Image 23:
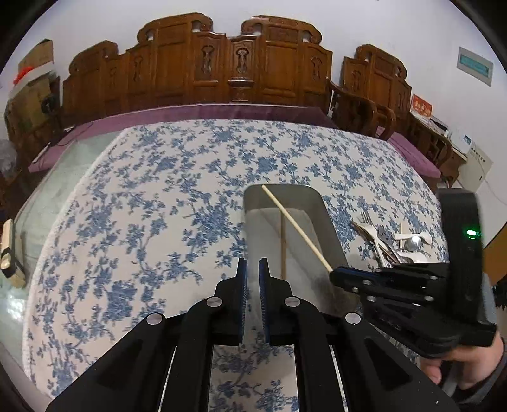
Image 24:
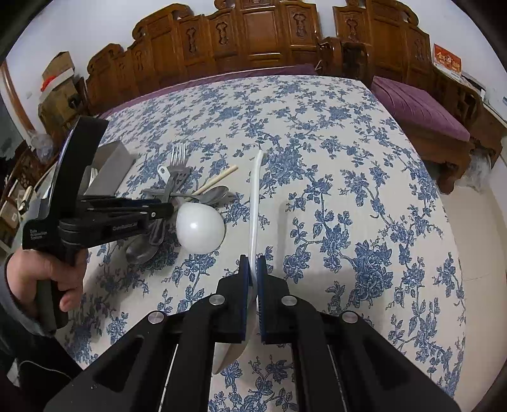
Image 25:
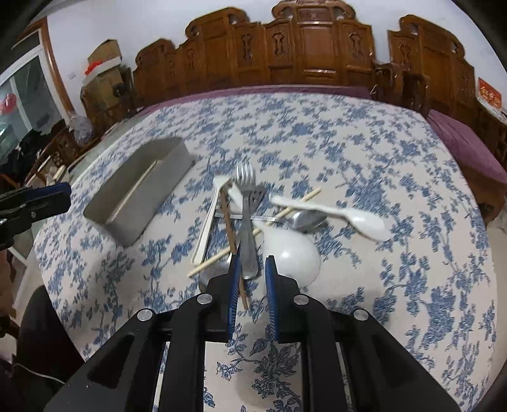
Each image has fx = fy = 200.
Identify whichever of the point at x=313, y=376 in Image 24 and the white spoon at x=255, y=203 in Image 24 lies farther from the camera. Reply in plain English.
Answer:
The white spoon at x=255, y=203 in Image 24, by depth.
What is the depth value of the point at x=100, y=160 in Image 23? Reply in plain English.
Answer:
I'd say 413 mm.
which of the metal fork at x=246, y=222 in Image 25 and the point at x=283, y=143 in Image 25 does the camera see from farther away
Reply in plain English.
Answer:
The point at x=283, y=143 in Image 25, it's more distant.
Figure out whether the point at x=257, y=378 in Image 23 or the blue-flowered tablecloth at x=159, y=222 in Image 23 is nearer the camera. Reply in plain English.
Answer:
That's the point at x=257, y=378 in Image 23.
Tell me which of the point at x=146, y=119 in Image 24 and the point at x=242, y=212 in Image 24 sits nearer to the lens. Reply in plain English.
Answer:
The point at x=242, y=212 in Image 24 is nearer.
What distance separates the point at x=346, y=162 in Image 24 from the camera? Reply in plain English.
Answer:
Maybe 247 mm.
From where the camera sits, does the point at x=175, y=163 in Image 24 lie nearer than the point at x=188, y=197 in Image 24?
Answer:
nope
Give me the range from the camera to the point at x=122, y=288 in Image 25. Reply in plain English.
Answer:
198 mm, roughly.
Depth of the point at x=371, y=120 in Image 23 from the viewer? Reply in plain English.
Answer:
Roughly 671 mm from the viewpoint.
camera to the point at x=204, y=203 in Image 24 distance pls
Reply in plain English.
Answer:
Around 227 mm.
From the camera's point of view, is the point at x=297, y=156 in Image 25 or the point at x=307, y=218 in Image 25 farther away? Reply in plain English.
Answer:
It's the point at x=297, y=156 in Image 25.
